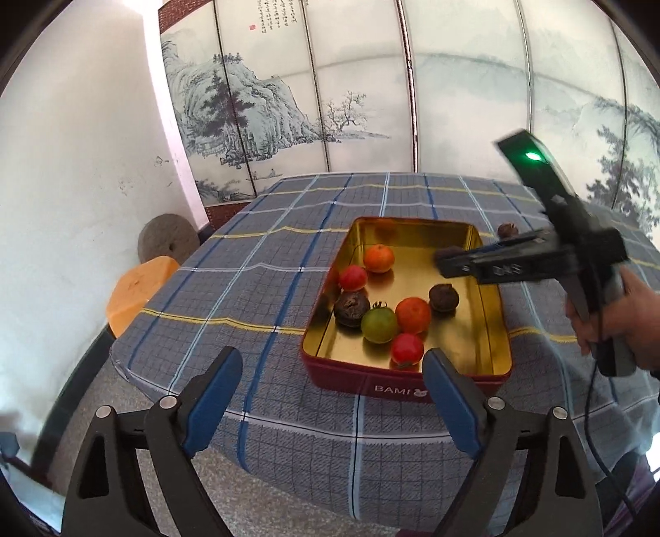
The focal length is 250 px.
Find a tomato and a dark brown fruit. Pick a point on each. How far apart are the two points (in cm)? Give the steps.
Tomato: at (354, 276), depth: about 29.5 cm
Dark brown fruit: at (351, 306), depth: about 26.0 cm
Offset in the image plane: about 3.1 cm
Depth offset = 29.5 - 26.0 = 3.5 cm
Total distance = sqrt(offset in the image plane^2 + depth offset^2) = sqrt(3.1^2 + 3.5^2) = 4.7 cm
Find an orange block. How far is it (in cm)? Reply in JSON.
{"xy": [136, 288], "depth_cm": 69.5}
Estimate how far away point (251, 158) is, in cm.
131.3
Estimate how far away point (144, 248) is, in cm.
123.0
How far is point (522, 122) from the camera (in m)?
0.64
